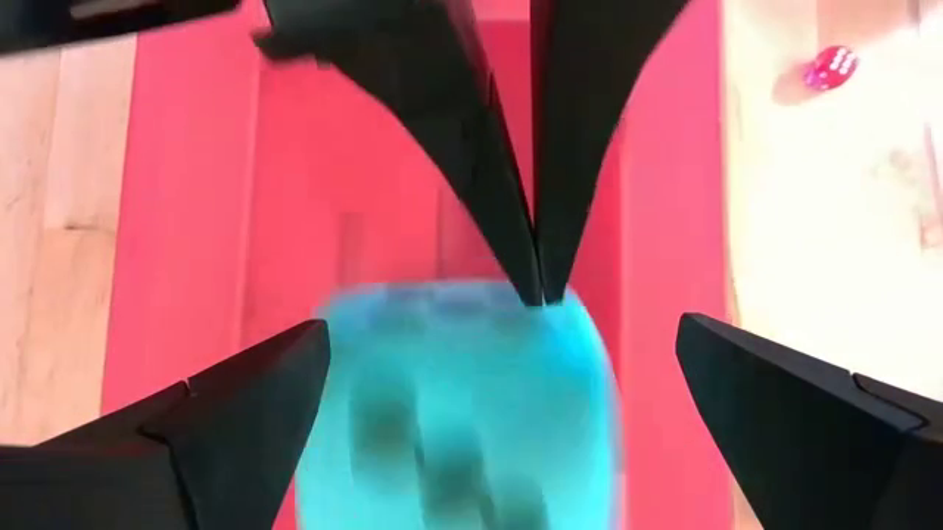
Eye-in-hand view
### Please check if the fingers are aligned to the teal die at pixel (460,408) within 40 mm. True or false?
True.

### how far till the fingertips are even with the teal die at pixel (460,408)
5 mm ahead.

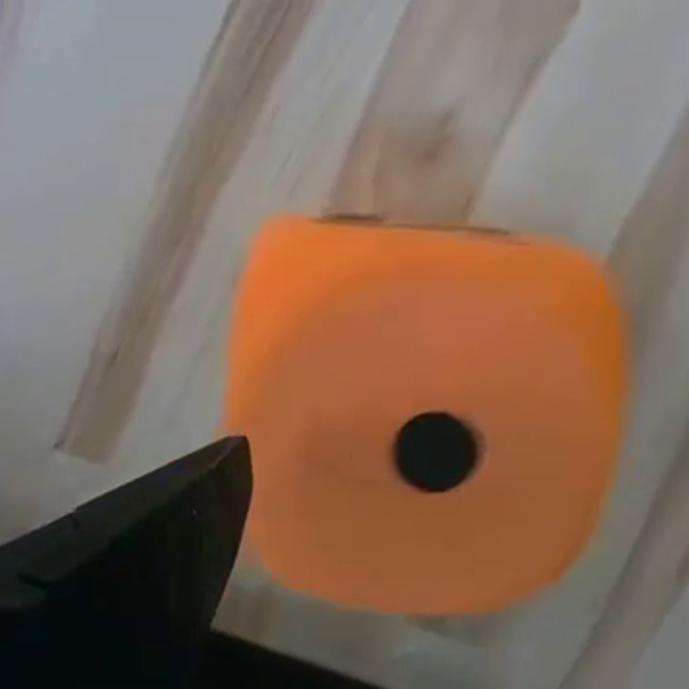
### how far till the fingertips are even with the orange die at pixel (423,400)
10 mm ahead.

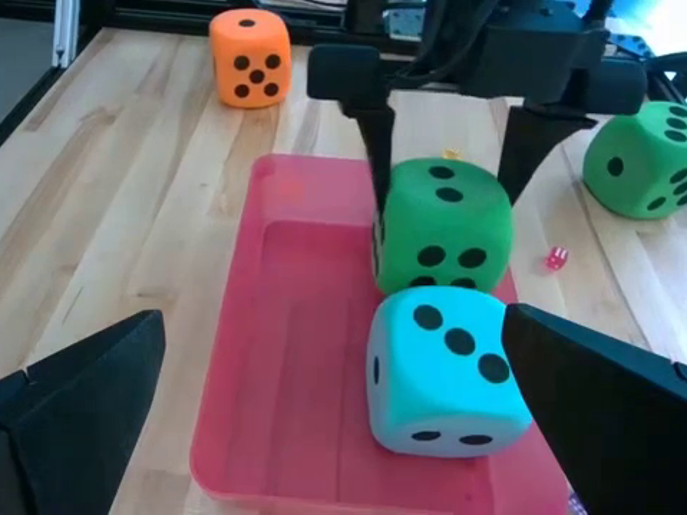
### how far till the fingertips are even with the tiny red die at pixel (557,257)
271 mm ahead.

